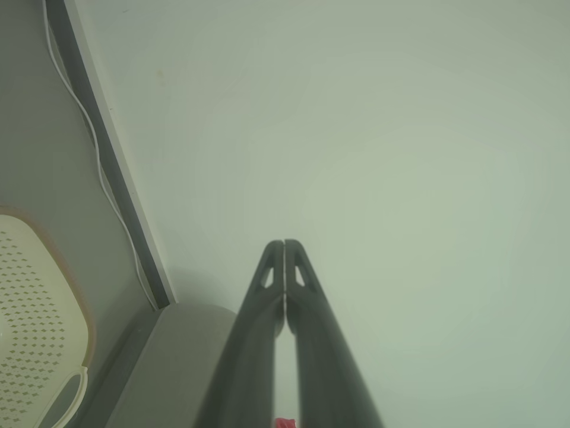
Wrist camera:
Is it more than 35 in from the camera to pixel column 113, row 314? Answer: No
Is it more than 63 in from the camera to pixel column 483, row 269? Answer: No
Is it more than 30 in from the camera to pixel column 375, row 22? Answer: No
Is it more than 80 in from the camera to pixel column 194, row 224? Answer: No
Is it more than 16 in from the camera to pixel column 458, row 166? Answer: Yes
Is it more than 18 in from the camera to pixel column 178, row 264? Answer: Yes
